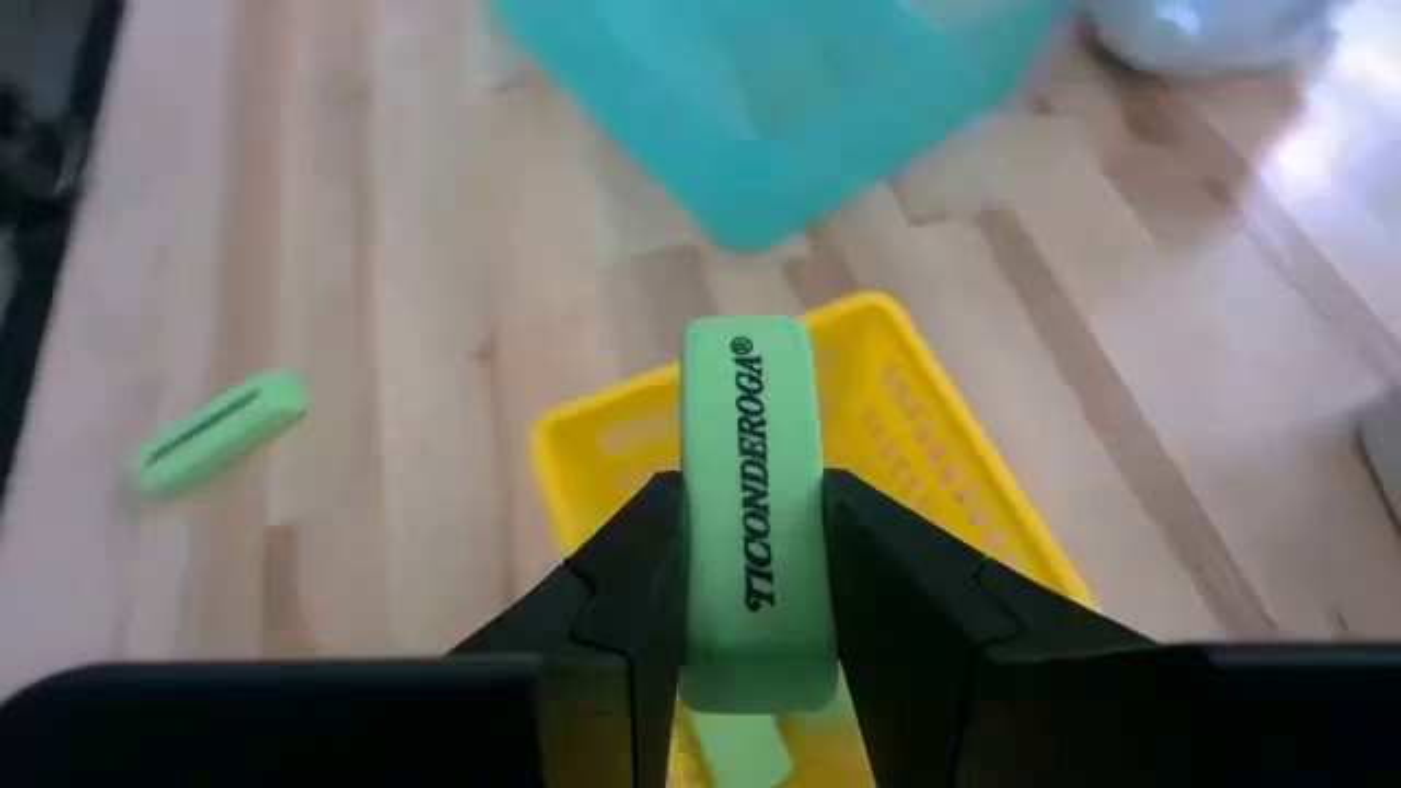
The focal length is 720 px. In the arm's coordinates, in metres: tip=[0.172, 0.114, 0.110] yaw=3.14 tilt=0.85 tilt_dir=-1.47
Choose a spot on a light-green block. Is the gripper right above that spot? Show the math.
Light-green block: at (756, 508)
Where the gripper would land: (764, 510)
Error right in the picture ≈ -0.001 m
Error up in the picture ≈ -0.003 m
Picture right, in the arm's axes = (cos(yaw), sin(yaw)) = (cos(3.14), sin(3.14)) = (-1.000, 0.002)
Picture up, in the arm's axes = (-sin(yaw), cos(yaw)) = (-0.002, -1.000)
Move = error right * picture right + error up * picture up = -0.001 * (-1.000, 0.002) + (-0.003) * (-0.002, -1.000) = (0.001, 0.003) m
Goal = tip + move = (0.172, 0.114) + (0.001, 0.003) = (0.173, 0.117) m
Distance to move = sqrt(0.001^2 + 0.003^2) = 0.003 m
Lined up (within 0.02 m)? 0.003 < 0.02, so yes
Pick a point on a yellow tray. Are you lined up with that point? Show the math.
Yellow tray: at (964, 482)
Where the gripper would land: (764, 510)
Error right in the picture ≈ 0.052 m
Error up in the picture ≈ 0.033 m
Picture right, in the arm's axes = (cos(yaw), sin(yaw)) = (cos(3.14), sin(3.14)) = (-1.000, 0.002)
Picture up, in the arm's axes = (-sin(yaw), cos(yaw)) = (-0.002, -1.000)
Move = error right * picture right + error up * picture up = 0.052 * (-1.000, 0.002) + 0.033 * (-0.002, -1.000) = (-0.052, -0.033) m
Goal = tip + move = (0.172, 0.114) + (-0.052, -0.033) = (0.120, 0.081) m
Distance to move = sqrt((-0.052)^2 + (-0.033)^2) = 0.062 m
Lined up (within 0.02 m)? 0.062 >= 0.02, so no
